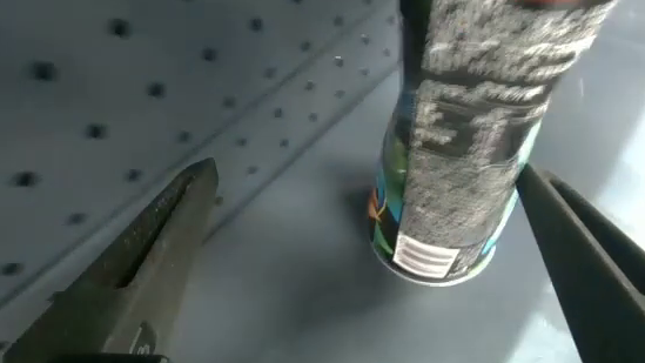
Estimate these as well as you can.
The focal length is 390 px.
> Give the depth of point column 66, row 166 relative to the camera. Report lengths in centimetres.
About 12.6 cm from the camera.
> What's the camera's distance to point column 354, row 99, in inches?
9.7 in.
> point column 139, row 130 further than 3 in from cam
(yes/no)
Yes.
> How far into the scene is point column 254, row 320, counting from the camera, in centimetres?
Point column 254, row 320 sits about 17.7 cm away.
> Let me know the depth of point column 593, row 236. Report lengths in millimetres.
About 90 mm from the camera.
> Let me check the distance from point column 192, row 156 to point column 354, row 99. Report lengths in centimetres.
Close to 11.7 cm.
